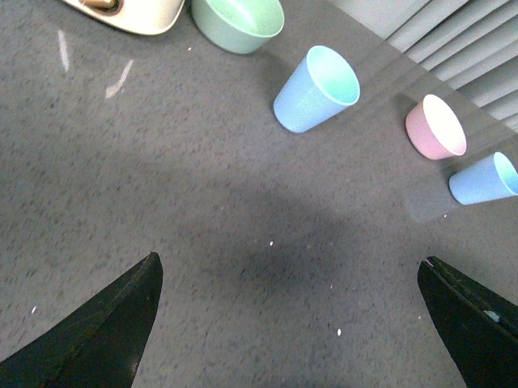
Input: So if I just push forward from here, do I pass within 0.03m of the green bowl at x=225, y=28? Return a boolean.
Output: false
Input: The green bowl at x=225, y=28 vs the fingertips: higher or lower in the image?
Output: higher
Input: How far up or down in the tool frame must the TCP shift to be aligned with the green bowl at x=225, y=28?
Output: 0.055m up
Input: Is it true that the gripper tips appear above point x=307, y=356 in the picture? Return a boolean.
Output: true
